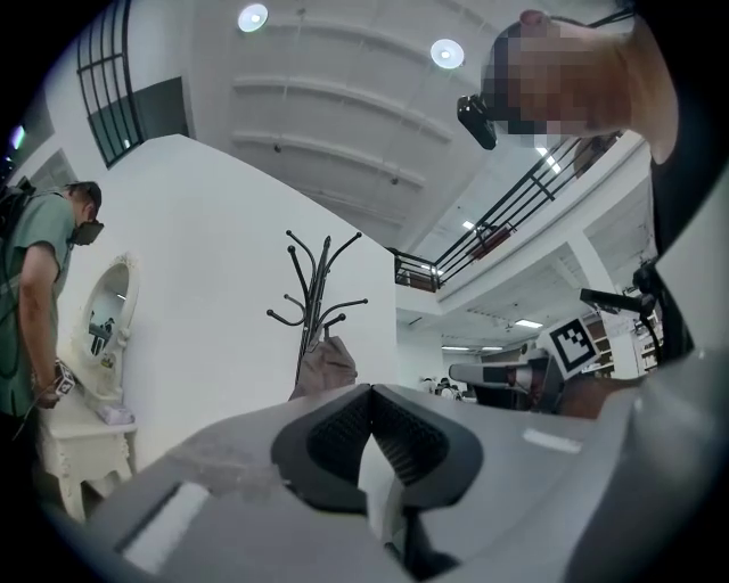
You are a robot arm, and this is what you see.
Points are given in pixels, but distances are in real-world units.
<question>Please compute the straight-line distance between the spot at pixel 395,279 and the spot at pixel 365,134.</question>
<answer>3.44 meters</answer>
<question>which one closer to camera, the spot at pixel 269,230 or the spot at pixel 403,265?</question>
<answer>The spot at pixel 269,230</answer>
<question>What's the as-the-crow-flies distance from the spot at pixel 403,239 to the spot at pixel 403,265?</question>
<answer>2.10 meters</answer>
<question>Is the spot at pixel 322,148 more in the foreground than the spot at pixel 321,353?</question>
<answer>No</answer>
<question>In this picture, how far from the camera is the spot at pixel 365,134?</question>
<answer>3.11 meters</answer>
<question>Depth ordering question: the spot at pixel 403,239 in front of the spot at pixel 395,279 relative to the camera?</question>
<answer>No</answer>
